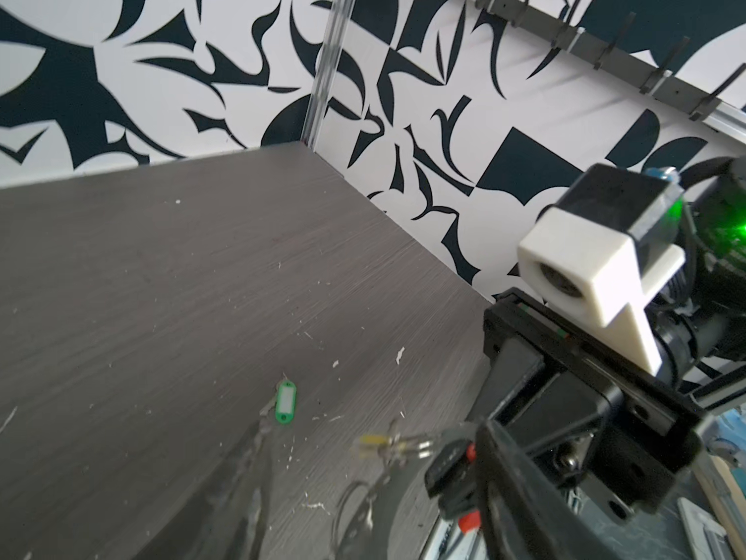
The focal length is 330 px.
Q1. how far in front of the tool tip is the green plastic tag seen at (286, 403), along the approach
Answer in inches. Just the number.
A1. 9.1

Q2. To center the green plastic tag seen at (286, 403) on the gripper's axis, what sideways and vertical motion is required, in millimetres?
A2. left 102, down 256

